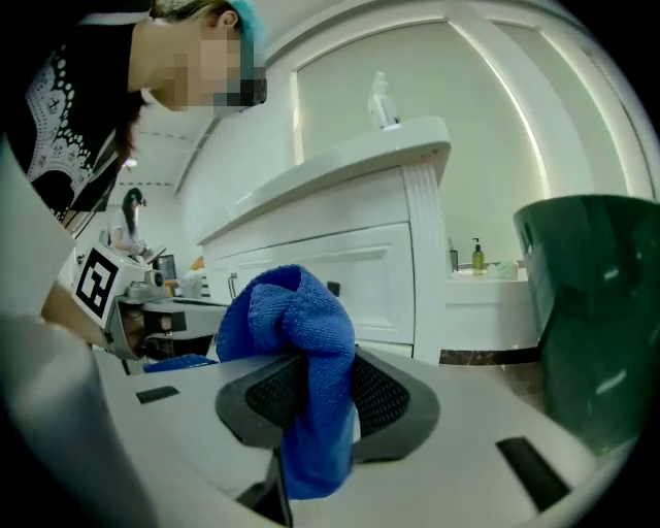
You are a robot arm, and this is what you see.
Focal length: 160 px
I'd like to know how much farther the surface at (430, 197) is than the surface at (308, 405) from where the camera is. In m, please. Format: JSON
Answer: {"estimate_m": 0.143}
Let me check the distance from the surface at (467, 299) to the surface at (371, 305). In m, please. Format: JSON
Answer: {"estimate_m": 0.597}
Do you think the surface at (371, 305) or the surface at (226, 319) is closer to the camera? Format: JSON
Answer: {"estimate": "surface at (226, 319)"}
